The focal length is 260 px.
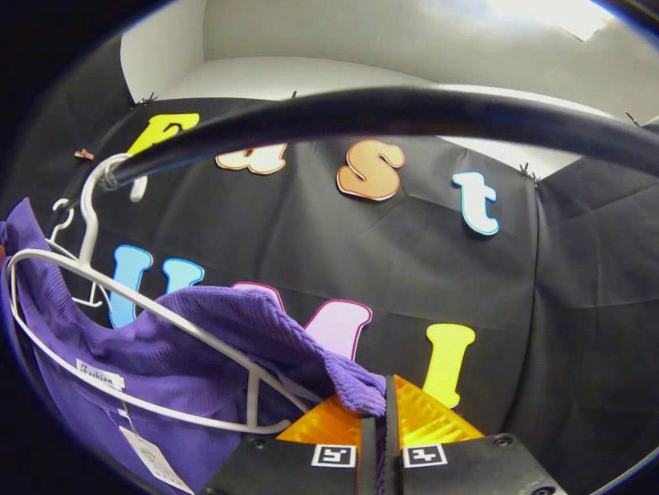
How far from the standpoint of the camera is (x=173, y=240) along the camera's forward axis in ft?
2.00

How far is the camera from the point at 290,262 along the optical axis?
2.056 ft

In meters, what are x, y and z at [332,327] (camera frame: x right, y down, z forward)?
(0.003, 0.206, 0.561)

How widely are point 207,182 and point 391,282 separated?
61.6 cm

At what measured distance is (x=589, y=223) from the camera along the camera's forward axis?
548 mm

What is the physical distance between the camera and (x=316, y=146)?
76.9 cm

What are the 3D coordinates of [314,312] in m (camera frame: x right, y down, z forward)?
(-0.039, 0.170, 0.585)

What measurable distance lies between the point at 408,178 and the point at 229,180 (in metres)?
0.55

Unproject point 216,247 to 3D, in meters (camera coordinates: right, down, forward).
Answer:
(-0.294, -0.001, 0.619)

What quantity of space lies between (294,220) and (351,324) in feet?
1.08

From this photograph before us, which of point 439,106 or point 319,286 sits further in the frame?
point 319,286

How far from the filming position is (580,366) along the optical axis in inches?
15.50

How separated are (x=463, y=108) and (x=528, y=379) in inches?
36.18

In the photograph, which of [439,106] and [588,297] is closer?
[439,106]

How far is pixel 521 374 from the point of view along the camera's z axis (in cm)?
54.7

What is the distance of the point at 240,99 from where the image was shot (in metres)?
0.85

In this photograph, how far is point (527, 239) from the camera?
0.74m

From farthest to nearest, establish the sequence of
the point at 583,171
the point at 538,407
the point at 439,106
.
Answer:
the point at 583,171 → the point at 538,407 → the point at 439,106

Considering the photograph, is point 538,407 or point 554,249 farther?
point 554,249

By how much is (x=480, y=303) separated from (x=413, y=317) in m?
0.22

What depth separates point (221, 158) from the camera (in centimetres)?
71.5

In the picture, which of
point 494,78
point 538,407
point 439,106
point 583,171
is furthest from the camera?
point 494,78

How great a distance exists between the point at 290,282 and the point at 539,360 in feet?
2.68
